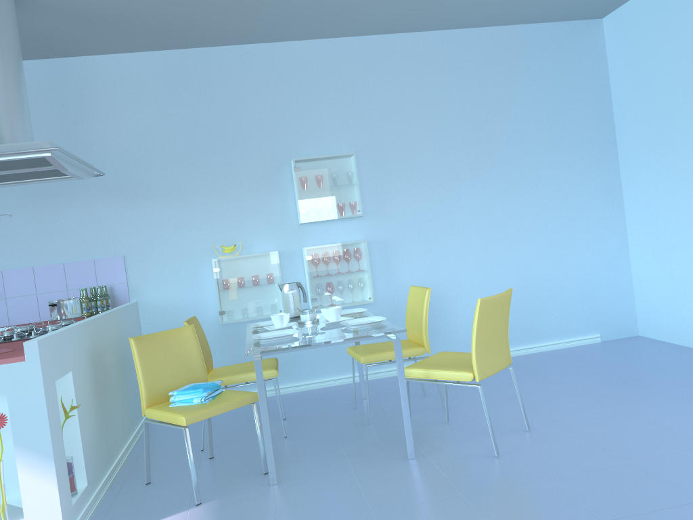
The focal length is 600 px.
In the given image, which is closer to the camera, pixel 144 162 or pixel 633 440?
pixel 633 440

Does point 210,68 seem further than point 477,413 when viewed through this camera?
Yes

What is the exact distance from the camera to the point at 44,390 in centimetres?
221

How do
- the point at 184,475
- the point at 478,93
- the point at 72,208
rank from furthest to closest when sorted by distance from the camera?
the point at 478,93
the point at 72,208
the point at 184,475

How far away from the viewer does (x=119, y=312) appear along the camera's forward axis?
140 inches

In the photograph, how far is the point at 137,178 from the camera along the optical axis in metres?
4.14

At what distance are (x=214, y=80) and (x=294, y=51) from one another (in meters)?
0.60

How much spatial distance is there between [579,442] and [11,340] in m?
2.68

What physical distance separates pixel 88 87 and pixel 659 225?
4.12 meters

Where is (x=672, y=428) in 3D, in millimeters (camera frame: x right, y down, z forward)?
(1464, 758, 2696)

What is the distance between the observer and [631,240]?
4688mm

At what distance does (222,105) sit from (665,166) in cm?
312

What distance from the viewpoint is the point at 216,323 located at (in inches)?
167

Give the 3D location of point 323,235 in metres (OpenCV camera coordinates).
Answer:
(-0.17, -0.18, 4.35)

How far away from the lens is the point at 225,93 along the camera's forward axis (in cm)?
423

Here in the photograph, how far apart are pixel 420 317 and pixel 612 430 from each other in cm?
116

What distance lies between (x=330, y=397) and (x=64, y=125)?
8.44ft

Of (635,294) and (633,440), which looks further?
(635,294)

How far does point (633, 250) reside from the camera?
467 cm

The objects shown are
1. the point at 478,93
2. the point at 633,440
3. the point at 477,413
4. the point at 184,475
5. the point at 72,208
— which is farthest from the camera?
the point at 478,93

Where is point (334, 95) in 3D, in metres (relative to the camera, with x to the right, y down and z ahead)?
(-0.09, -1.19, 4.36)

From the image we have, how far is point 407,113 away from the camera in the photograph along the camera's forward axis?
4.44 metres

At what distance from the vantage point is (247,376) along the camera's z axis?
325 cm
